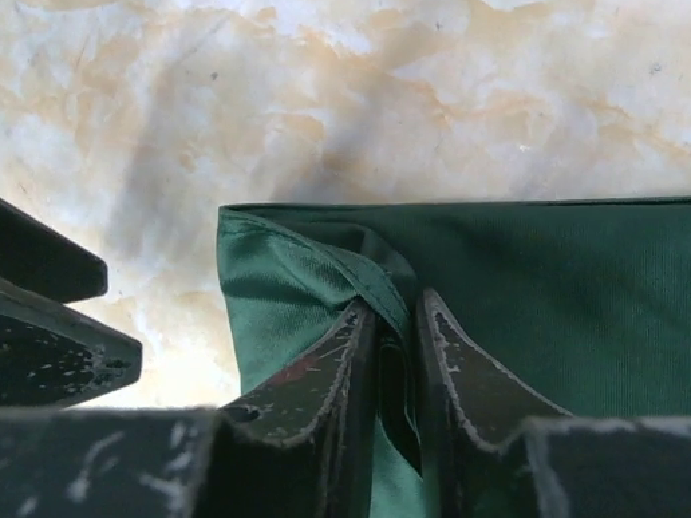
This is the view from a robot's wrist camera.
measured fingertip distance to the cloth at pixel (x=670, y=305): 2.7 inches
